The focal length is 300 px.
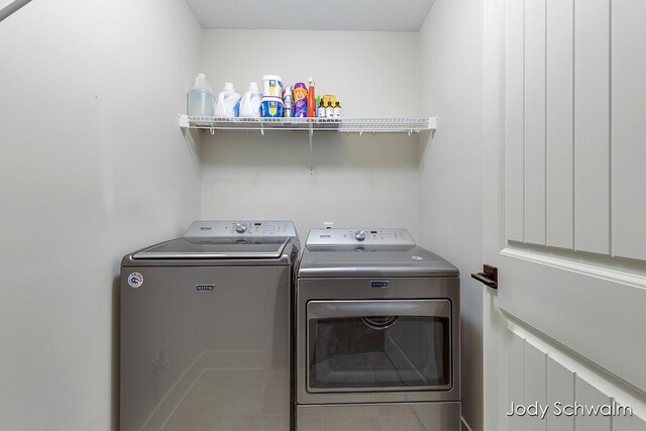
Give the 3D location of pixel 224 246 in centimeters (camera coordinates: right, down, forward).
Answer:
(-49, 16, 152)

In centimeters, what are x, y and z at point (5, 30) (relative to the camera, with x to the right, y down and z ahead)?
(-87, -51, 84)

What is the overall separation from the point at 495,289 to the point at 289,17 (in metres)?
2.07

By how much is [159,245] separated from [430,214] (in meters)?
1.62

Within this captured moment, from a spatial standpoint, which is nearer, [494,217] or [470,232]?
[494,217]

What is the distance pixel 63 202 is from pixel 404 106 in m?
2.07

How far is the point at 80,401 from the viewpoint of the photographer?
3.67 ft

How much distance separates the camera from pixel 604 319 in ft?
2.08

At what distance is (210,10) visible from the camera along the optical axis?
6.59 feet

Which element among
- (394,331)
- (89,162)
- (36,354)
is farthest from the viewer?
(394,331)

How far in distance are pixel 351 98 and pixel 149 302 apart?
1.82 meters

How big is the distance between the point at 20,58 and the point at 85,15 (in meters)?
0.36

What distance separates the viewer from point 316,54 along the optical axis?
223 cm

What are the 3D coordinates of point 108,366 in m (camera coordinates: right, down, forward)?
(-0.90, 0.64, 1.28)

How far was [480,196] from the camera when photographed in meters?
1.36

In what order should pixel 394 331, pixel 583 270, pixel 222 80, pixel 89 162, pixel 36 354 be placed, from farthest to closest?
pixel 222 80, pixel 394 331, pixel 89 162, pixel 36 354, pixel 583 270

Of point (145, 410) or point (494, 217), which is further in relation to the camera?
point (145, 410)

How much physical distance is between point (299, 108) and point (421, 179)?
0.99 meters

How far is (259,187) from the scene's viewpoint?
2.24 meters

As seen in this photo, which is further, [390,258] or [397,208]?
[397,208]

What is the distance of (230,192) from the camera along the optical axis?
7.32ft

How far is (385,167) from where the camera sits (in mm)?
2271

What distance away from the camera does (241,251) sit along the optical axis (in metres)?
1.39
